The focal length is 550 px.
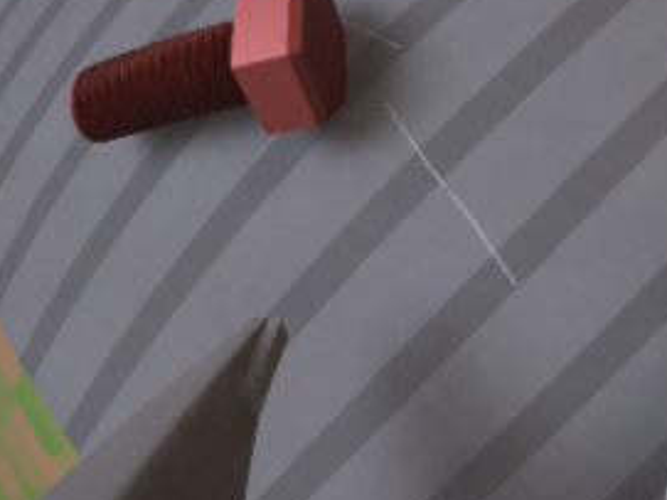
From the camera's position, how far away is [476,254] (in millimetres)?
112

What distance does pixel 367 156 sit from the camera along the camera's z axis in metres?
0.12

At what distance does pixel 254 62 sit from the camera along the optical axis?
0.10 meters

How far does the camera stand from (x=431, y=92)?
0.12m

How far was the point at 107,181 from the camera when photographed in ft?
0.48

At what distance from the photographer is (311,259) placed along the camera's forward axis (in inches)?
4.88

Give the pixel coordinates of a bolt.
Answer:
(198, 77)

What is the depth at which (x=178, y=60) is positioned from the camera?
0.368 feet

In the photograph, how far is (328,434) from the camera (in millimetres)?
120
